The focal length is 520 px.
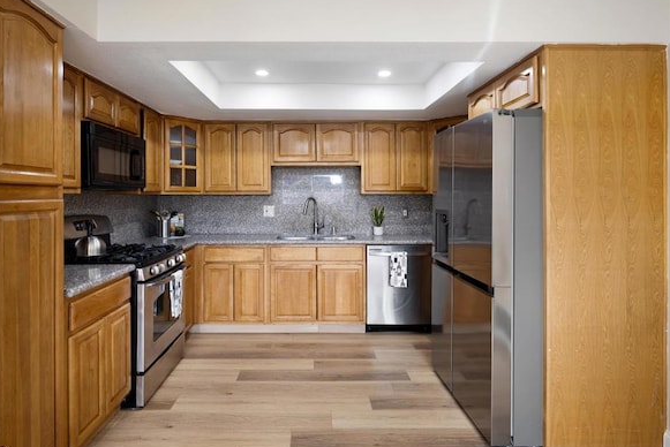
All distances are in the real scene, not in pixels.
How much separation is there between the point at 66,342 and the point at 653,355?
286 cm

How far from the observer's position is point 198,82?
3.80 meters

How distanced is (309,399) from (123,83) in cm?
247

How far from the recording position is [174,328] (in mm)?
3896

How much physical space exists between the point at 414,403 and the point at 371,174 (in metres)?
2.62

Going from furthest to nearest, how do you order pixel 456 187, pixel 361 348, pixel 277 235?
pixel 277 235, pixel 361 348, pixel 456 187

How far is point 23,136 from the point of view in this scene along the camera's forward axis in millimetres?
2010

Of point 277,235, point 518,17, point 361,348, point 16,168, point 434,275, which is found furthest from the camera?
point 277,235

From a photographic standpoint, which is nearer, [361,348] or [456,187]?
[456,187]

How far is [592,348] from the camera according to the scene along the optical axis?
264 centimetres

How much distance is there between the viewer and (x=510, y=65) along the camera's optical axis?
3005mm

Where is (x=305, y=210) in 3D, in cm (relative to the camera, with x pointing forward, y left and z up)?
(561, 32, 14)

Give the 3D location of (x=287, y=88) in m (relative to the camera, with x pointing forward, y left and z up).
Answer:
(4.64, 0.42, 1.21)

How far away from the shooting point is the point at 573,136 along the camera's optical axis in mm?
2635

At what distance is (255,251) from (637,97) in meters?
3.37

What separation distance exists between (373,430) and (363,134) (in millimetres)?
3174

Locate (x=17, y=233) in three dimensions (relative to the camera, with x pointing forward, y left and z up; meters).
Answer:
(1.94, 1.20, -0.04)

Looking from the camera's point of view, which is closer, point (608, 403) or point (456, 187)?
point (608, 403)

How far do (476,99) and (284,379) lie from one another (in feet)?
7.96

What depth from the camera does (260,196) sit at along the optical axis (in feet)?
18.6

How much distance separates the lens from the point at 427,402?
330 centimetres

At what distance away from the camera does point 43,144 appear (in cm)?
218

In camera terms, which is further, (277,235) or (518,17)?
(277,235)
